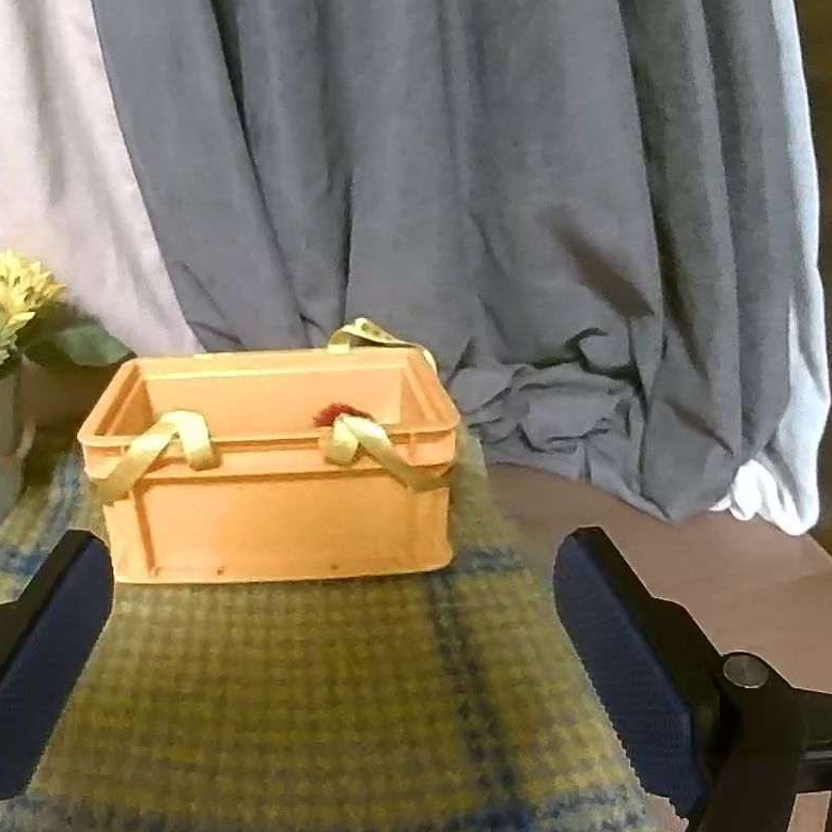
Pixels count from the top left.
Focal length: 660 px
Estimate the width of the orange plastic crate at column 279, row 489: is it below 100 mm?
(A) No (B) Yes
(A)
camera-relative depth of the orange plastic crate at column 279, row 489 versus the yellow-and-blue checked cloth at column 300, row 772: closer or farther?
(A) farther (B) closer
(A)
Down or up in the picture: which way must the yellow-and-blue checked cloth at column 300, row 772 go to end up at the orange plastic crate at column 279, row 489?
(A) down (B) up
(B)
